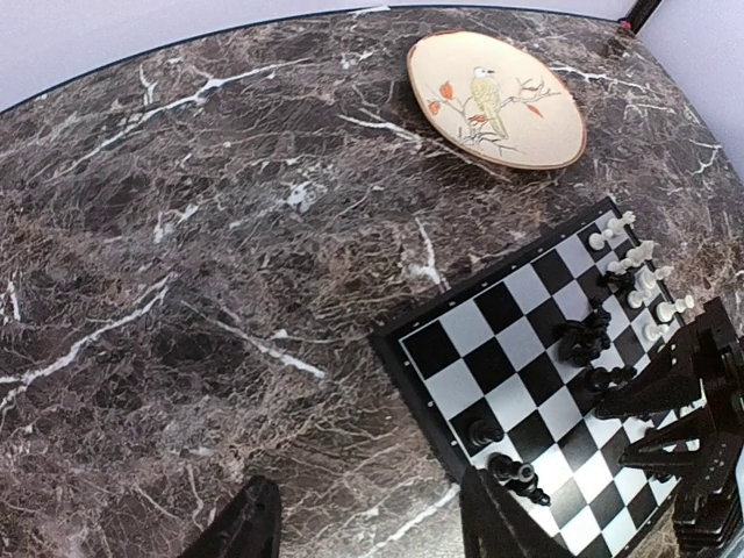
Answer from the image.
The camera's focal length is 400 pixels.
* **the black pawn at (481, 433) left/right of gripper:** Right
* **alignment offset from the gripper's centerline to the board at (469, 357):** Right by 71 millimetres; down by 71 millimetres
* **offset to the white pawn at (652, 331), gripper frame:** Right by 257 millimetres; down by 73 millimetres; forward by 187 millimetres
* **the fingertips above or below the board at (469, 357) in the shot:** Below
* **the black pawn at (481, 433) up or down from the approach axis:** Down
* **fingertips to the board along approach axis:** 162 millimetres
